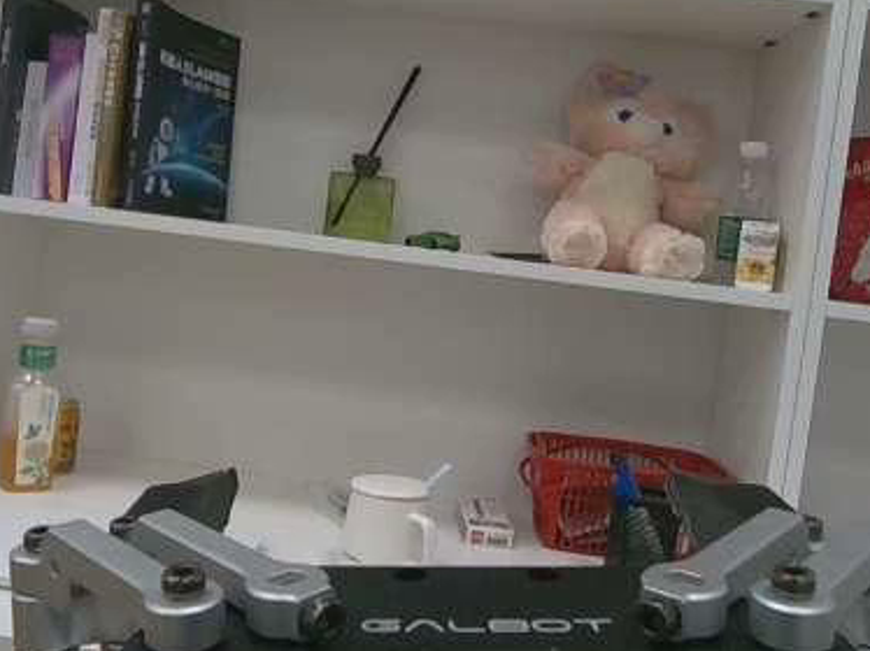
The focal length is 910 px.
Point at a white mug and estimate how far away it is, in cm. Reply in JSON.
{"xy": [387, 526], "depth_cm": 90.5}
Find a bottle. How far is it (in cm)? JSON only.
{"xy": [31, 412], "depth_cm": 105.1}
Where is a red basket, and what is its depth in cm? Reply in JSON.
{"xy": [568, 468], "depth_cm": 106.4}
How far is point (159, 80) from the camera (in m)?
1.103
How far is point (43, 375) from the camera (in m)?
1.081
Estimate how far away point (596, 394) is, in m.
1.255
